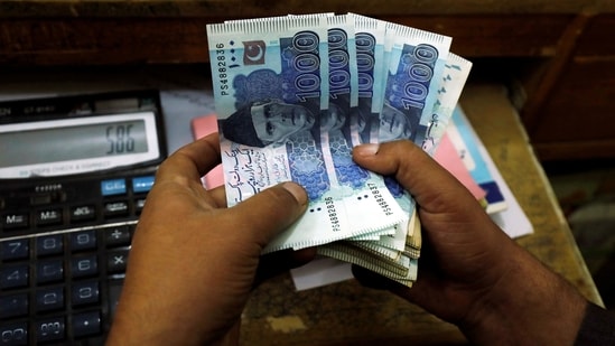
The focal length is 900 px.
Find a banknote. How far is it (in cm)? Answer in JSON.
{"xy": [286, 125], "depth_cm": 61.9}
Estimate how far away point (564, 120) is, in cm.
83.1
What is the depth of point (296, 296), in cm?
68.3
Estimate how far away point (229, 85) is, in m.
0.594
